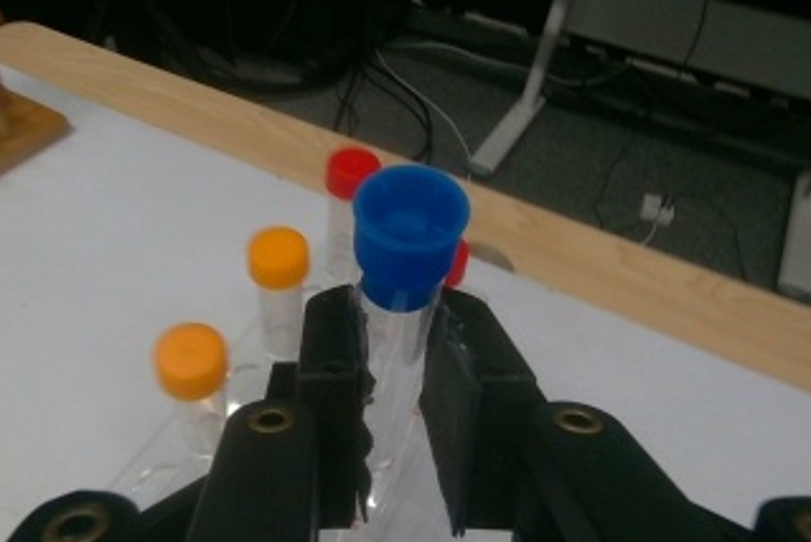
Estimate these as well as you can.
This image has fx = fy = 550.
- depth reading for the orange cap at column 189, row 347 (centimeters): 16
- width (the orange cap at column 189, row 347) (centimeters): 2
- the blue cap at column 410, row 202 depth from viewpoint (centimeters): 7
